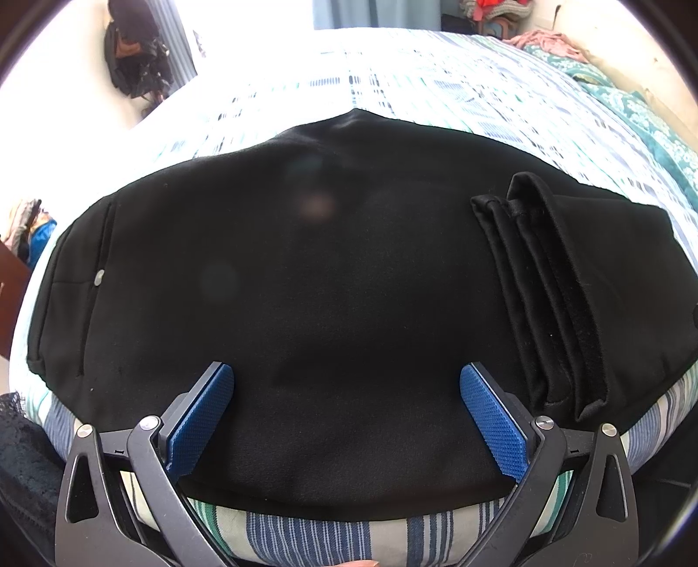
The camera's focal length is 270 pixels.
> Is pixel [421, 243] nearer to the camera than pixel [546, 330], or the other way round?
Pixel [546, 330]
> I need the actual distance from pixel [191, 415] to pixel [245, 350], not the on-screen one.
4 cm
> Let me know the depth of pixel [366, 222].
13 cm
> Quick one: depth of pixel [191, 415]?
7 cm
